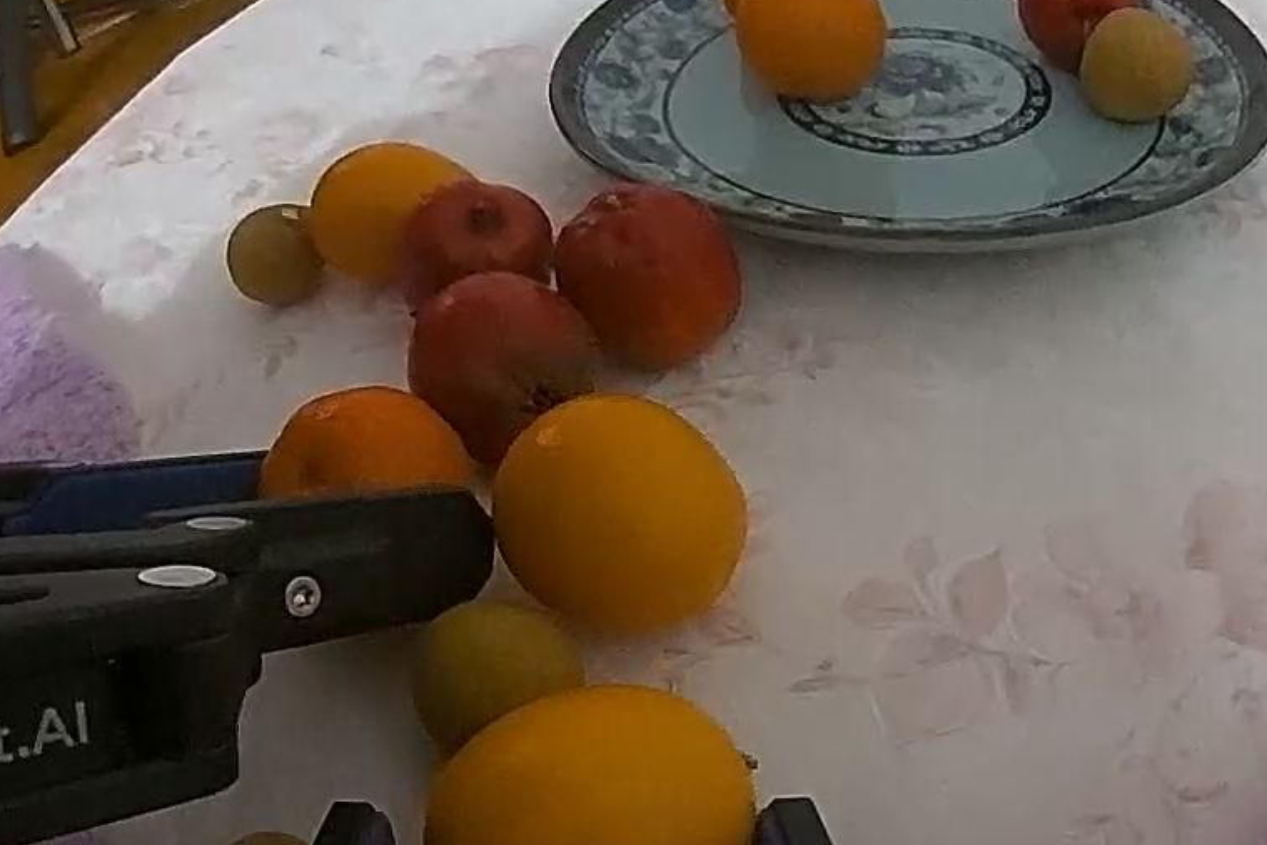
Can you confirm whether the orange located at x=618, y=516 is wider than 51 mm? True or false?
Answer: False
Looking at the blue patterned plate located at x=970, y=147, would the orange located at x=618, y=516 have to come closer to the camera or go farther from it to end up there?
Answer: Farther
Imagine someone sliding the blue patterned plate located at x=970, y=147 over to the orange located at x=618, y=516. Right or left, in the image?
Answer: Left
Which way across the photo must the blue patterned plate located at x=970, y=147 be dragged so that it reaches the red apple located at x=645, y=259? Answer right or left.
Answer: Left
